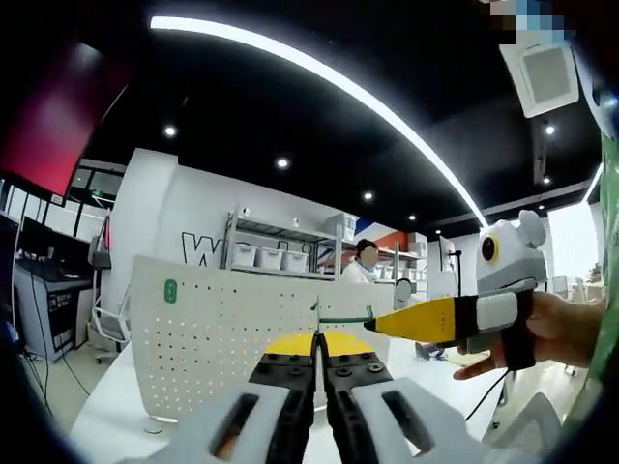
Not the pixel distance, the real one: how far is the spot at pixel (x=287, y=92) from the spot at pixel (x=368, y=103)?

My estimate is 105.1 cm.

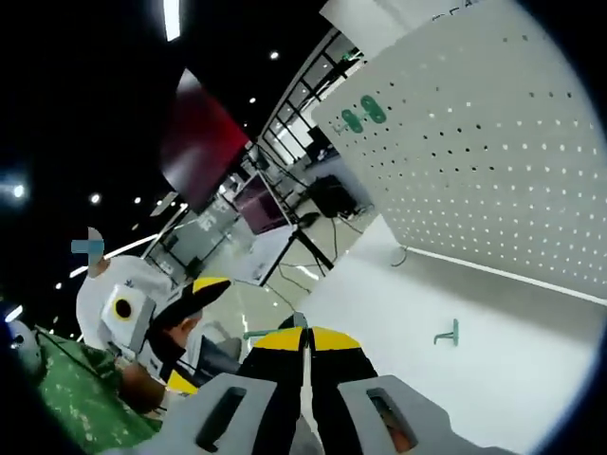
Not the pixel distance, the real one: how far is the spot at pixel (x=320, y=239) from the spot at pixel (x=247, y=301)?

My estimate is 143.6 cm.

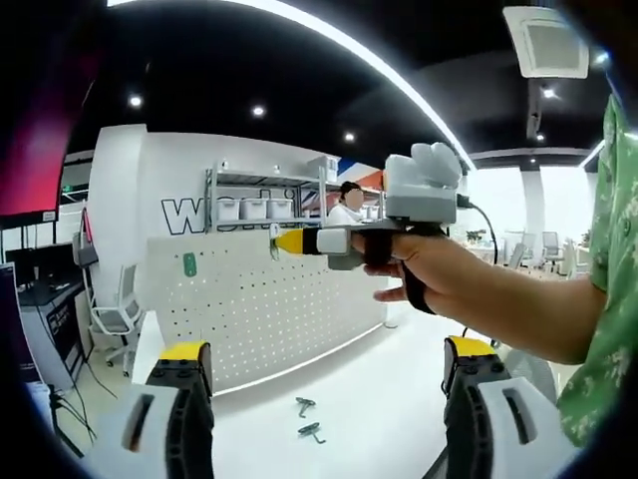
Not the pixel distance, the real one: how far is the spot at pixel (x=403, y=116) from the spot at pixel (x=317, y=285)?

My estimate is 348.5 cm.

